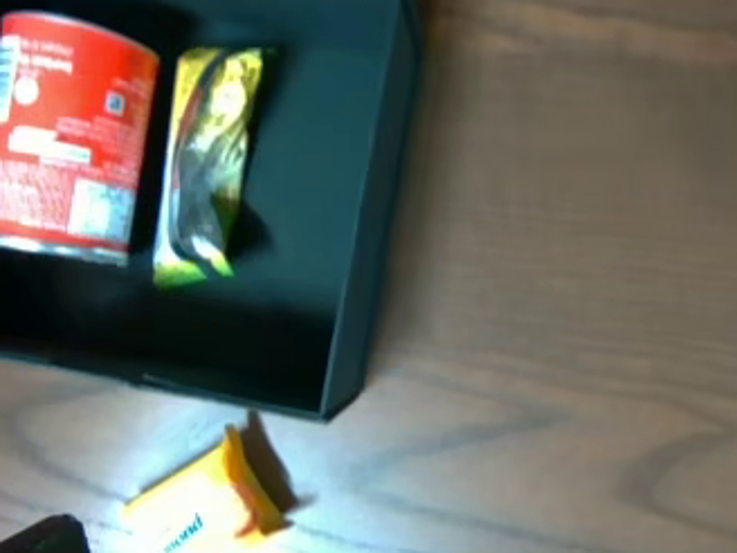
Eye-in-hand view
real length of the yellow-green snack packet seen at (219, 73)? 111 millimetres
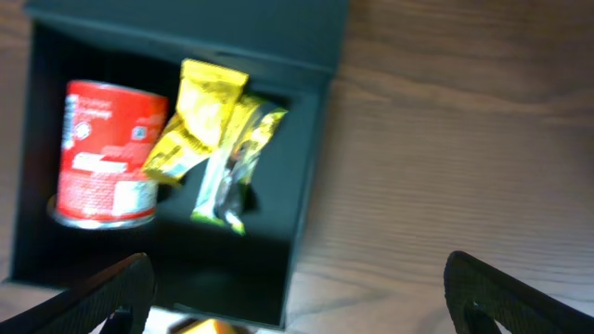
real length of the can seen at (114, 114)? 101 millimetres
